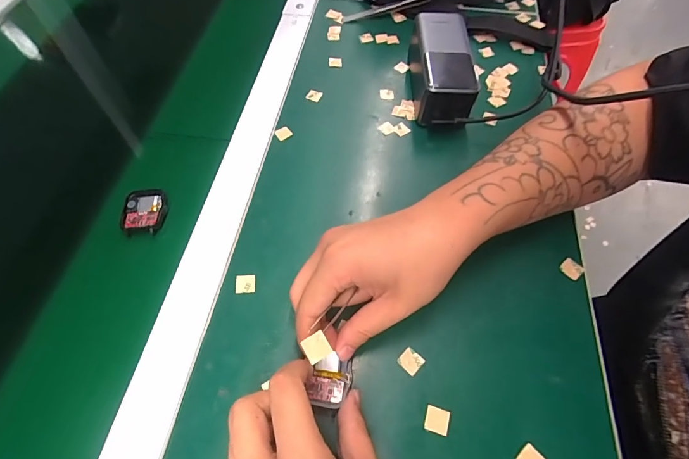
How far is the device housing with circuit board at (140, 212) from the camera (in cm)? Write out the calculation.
Opposite edges: (121, 212), (167, 212)
Physical span ≈ 4.3 cm
Span in pixels = 167 - 121 = 46 px
Focal length ≈ 370 px
Distance from the camera = focal length * physical span / span in pixels = 370 * 4.3 / 46 = 34.6 cm
